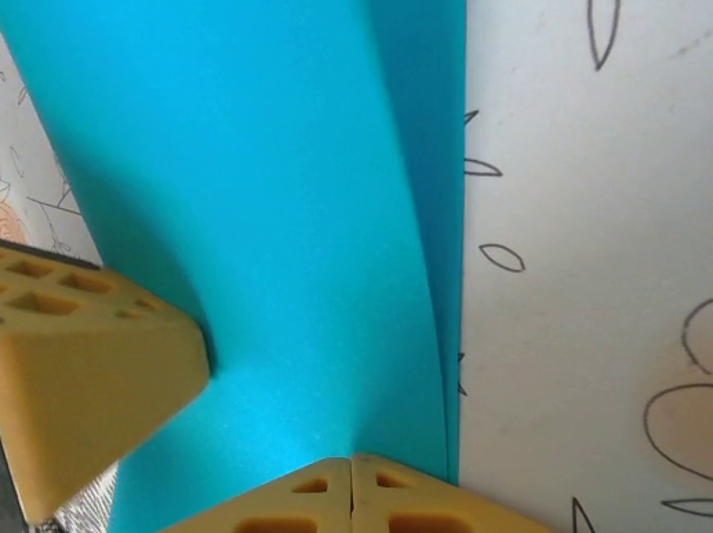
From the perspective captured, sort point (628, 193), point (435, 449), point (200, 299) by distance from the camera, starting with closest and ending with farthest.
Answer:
point (628, 193) < point (435, 449) < point (200, 299)

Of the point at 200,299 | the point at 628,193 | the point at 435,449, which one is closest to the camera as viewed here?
the point at 628,193

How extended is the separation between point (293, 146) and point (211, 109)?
20mm

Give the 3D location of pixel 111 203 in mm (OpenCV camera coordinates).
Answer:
(-56, -14, 124)

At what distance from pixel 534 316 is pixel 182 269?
0.07 metres

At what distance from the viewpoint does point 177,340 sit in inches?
4.09

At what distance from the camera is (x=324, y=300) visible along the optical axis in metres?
0.09

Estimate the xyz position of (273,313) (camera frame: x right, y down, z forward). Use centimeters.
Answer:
(-1.5, 0.8, 9.5)

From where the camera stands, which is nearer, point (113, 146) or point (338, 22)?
point (338, 22)

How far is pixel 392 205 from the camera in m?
0.07

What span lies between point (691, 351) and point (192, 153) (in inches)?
3.25

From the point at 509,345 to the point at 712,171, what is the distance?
0.093ft

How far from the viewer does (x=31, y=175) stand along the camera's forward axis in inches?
6.05

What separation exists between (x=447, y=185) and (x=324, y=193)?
0.02 metres

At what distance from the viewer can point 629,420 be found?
0.193 feet

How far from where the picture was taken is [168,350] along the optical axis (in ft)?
0.34

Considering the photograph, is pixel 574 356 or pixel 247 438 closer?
pixel 574 356

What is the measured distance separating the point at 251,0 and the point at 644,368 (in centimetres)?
7.1

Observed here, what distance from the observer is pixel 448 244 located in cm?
6.9

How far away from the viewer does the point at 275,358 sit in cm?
9.8

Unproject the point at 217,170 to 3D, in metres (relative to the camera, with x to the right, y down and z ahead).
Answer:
(-0.024, -0.017, 0.095)

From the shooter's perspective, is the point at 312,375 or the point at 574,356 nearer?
the point at 574,356

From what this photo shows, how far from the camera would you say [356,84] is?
7.2 centimetres
